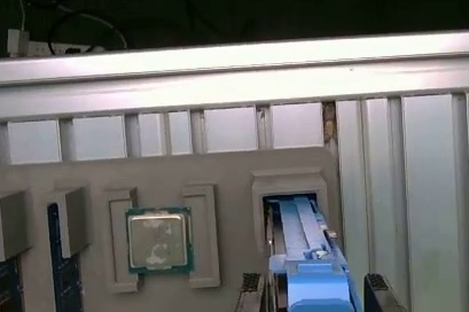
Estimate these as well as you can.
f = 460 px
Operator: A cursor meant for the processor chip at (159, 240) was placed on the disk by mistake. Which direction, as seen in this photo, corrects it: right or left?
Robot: left
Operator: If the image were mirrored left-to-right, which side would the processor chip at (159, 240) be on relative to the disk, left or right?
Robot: right
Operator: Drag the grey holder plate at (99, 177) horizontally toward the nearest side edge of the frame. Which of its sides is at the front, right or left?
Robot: left
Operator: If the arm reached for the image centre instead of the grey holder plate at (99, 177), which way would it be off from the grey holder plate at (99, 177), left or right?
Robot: right
